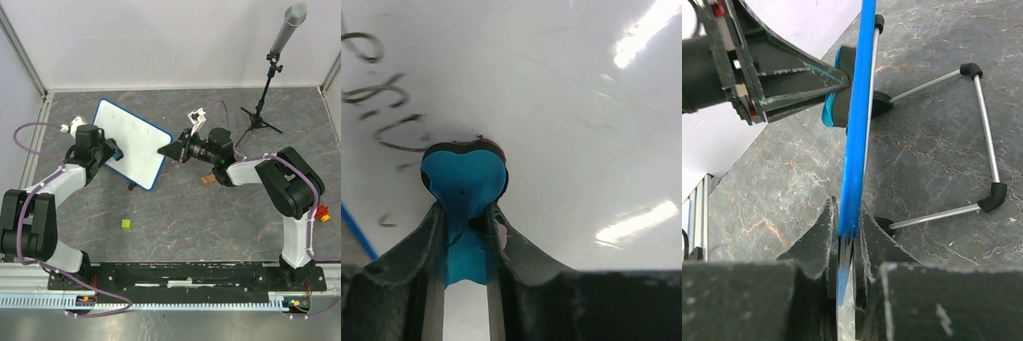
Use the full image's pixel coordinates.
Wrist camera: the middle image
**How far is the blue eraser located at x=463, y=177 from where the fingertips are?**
2.4 cm

